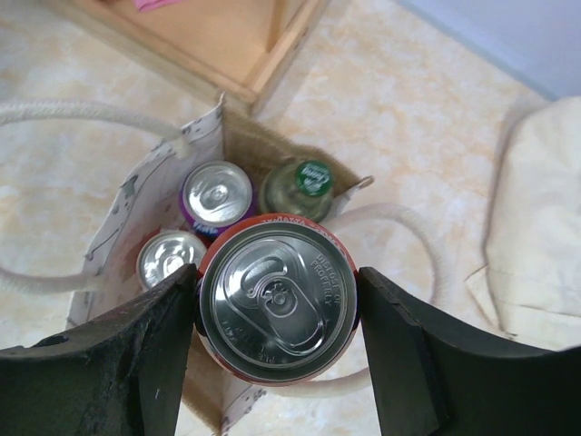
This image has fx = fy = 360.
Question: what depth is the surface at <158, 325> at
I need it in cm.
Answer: I'd say 9.2 cm.

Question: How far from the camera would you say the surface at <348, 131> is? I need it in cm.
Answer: About 44.6 cm from the camera.

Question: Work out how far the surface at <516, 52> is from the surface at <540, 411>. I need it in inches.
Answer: ~24.2 in

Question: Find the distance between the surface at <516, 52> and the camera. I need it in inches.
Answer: 20.1 in or so.

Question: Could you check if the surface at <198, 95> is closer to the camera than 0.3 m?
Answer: No.

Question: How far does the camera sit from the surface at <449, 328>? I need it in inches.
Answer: The depth is 3.2 in.

